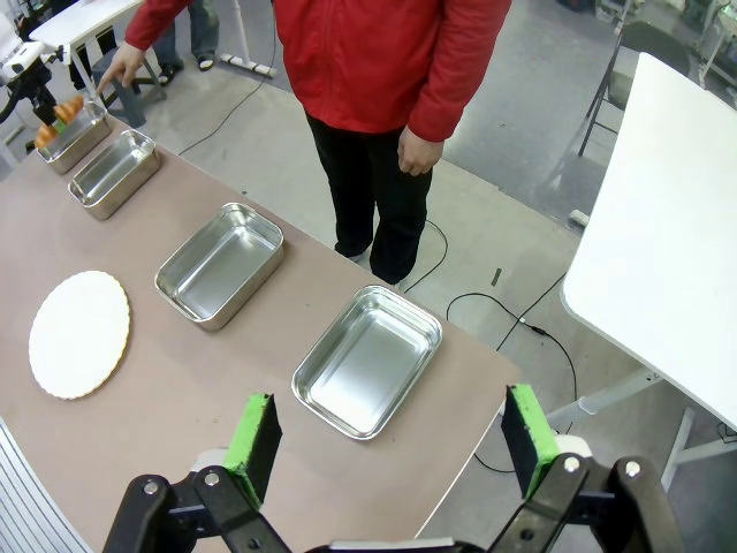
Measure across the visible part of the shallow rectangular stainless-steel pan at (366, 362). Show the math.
Actual size ~ 18.9 cm
Edge pixels: (325, 418), (410, 302)
Apparent size = sqrt((410 - 325)**2 + (418 - 302)**2) = 144 px
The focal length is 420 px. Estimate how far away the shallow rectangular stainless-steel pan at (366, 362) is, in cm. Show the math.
Distance = focal length * actual size / apparent size = 420 * 18.9 / 144 = 55.1 cm
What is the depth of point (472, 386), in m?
0.542
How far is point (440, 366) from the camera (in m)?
0.555
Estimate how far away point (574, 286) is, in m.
0.619
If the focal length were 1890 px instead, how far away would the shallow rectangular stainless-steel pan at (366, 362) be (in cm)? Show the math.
Distance = focal length * actual size / apparent size = 1890 * 18.9 / 144 = 248.1 cm
